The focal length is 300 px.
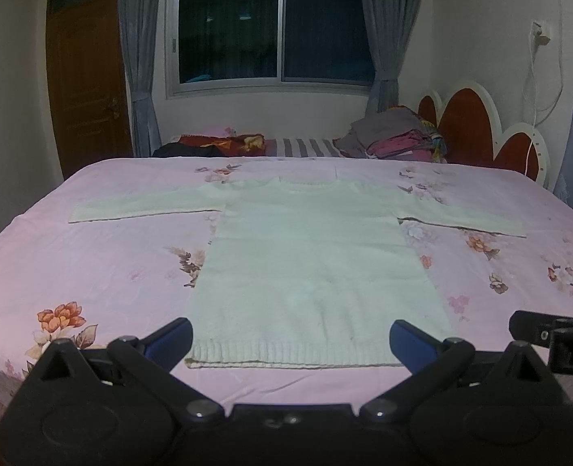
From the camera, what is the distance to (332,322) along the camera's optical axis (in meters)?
0.383

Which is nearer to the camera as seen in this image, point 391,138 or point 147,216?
point 147,216

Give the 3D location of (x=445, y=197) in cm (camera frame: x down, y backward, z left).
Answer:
(-10.2, -75.1, -43.9)

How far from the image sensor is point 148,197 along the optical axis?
2.293ft

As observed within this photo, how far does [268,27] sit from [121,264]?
2.198 m

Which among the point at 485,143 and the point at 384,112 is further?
the point at 384,112

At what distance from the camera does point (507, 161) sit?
1.203m

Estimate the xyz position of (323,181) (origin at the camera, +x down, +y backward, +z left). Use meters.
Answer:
(-0.137, -0.791, -0.097)

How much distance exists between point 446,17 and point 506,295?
222.8 cm

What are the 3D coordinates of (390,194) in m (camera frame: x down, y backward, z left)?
(-0.100, -0.740, -0.265)

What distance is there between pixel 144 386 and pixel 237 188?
70.0 centimetres

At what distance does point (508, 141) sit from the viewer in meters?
1.182

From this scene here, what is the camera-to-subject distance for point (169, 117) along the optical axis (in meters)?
2.170

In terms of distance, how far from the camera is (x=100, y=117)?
2050mm

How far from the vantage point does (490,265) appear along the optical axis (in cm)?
49.0

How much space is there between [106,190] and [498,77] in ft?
6.261

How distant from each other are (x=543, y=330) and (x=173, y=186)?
79.5 centimetres

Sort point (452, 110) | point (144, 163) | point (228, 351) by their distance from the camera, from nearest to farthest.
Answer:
point (228, 351), point (144, 163), point (452, 110)

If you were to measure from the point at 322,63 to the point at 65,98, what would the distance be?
2217 millimetres

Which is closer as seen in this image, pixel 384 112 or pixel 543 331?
pixel 543 331

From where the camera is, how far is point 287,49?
203.1 centimetres

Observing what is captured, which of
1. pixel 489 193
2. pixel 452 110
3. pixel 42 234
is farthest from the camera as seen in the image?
pixel 452 110

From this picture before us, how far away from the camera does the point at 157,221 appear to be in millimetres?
603
